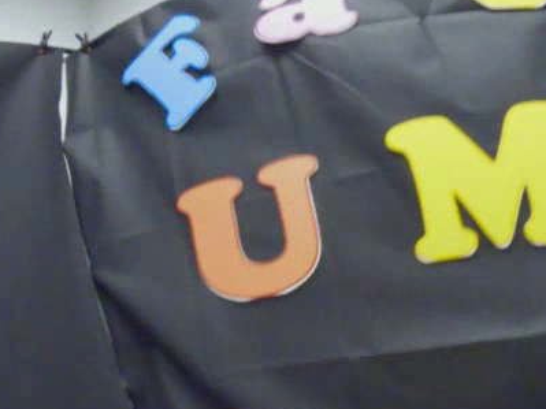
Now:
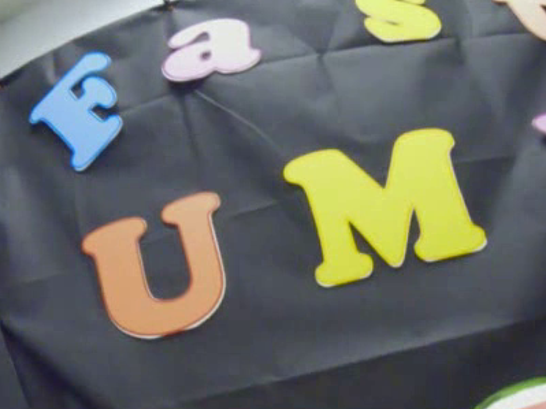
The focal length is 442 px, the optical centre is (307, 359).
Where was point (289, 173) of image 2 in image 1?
[392, 138]
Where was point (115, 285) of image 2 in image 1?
[208, 245]
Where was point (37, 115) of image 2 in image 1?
[129, 76]
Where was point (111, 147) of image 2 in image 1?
[206, 107]
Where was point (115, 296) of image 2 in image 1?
[208, 256]
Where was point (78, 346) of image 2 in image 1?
[168, 303]
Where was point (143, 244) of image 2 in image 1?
[237, 204]
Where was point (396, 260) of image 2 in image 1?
[503, 240]
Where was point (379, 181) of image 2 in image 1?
[489, 153]
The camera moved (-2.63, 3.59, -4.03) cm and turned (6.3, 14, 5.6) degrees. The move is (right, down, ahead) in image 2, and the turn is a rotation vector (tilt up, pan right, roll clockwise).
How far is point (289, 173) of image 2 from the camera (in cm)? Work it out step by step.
Same point in image 1: (392, 138)
Lens distortion: too large to triangulate
Depth by eye ≈ 82.6 cm
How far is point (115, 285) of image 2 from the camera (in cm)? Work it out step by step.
Same point in image 1: (208, 245)
Lens distortion: too large to triangulate
Depth by eye ≈ 90.6 cm
